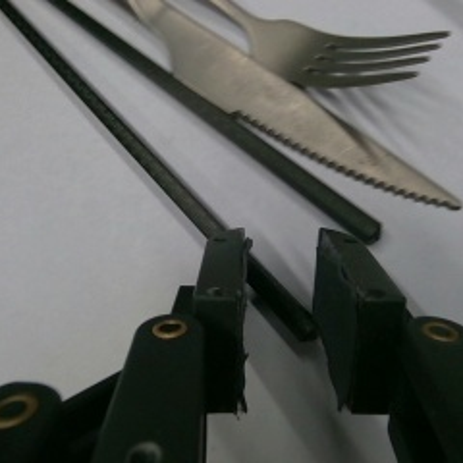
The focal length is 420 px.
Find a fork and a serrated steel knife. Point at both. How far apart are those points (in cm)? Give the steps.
Fork: pixel (317, 58), depth ≈ 13.3 cm
Serrated steel knife: pixel (213, 66), depth ≈ 13.7 cm
Difference in the image plane ≈ 3.3 cm
Depth difference = 13.7 - 13.3 = 0.4 cm
Total distance = √(difference in the image plane² + depth difference²) = √(3.3² + 0.4²) = 3.3 cm
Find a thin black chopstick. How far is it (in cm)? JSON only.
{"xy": [294, 315], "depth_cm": 10.9}
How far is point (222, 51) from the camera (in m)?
0.139
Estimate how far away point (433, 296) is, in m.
0.110
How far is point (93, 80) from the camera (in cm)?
14.2
